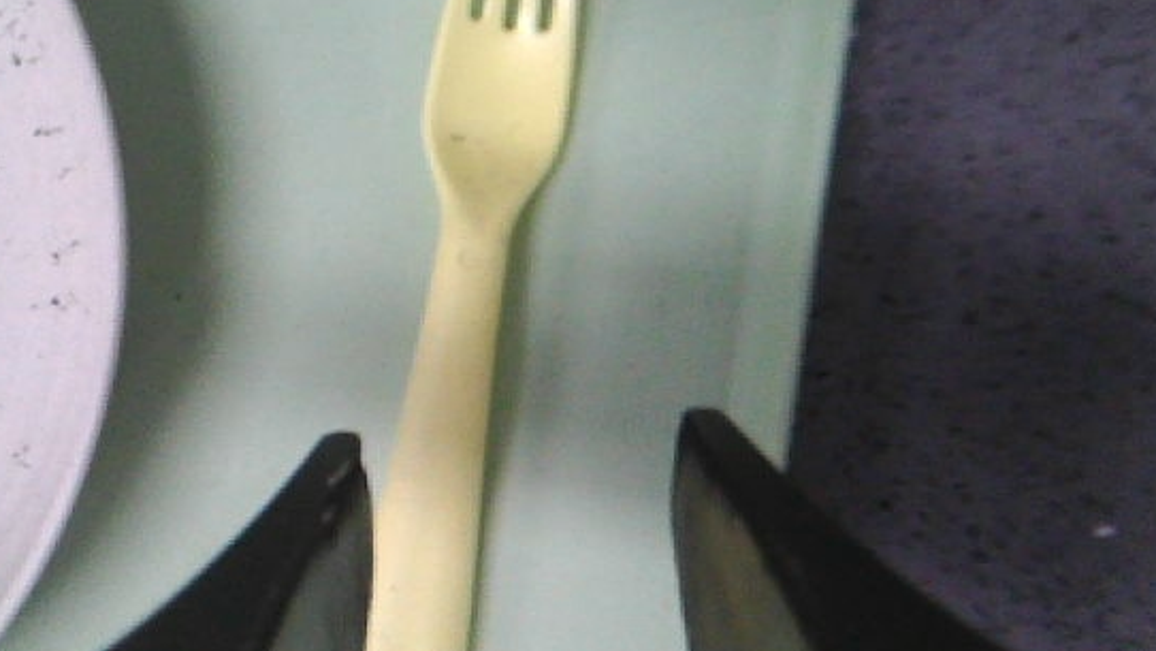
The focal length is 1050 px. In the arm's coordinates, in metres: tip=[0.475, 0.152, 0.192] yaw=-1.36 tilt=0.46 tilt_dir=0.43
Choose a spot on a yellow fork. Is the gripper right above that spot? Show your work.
Yellow fork: pixel (498, 101)
Where the gripper would land: (578, 429)
Error right in the image ≈ -0.012 m
Error up in the image ≈ 0.058 m
Image right, in the arm's axes = (cos(yaw), sin(yaw)) = (cos(-1.36), sin(-1.36)) = (0.209, -0.978)
Image up, in the arm's axes = (-sin(yaw), cos(yaw)) = (0.978, 0.209)
Move = error right * image right + error up * image up = -0.012 * (0.209, -0.978) + 0.058 * (0.978, 0.209) = (0.054, 0.024) m
Target = tip + move = (0.475, 0.152) + (0.054, 0.024) = (0.529, 0.176) m
Distance to move = sqrt(0.054^2 + 0.024^2) = 0.059 m
Lined up (within 0.02 m)? 0.059 >= 0.02, so no
